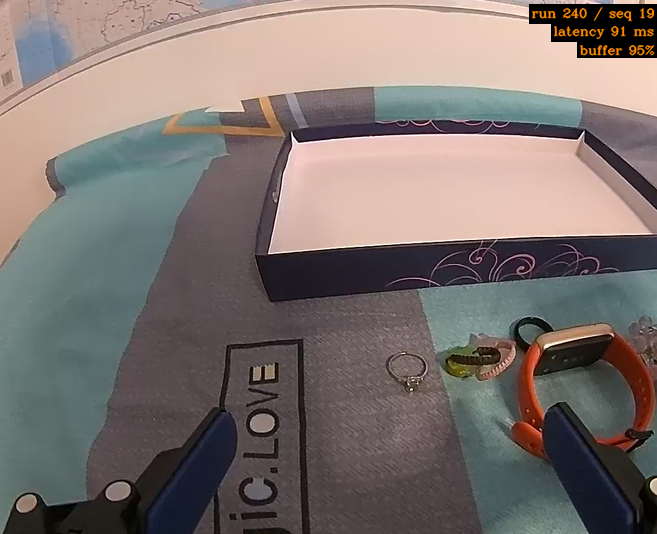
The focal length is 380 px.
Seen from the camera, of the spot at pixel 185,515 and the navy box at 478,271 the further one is the navy box at 478,271.
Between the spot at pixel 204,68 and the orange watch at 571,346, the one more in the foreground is the orange watch at 571,346.
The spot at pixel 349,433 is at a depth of 14.6 centimetres.
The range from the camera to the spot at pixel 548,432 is 9.2 centimetres.
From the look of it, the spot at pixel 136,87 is 38.5 centimetres from the camera.
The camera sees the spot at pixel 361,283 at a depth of 20.1 centimetres.
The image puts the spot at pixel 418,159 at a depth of 32.3 centimetres.
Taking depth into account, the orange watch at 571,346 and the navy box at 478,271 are 7.0 centimetres apart.
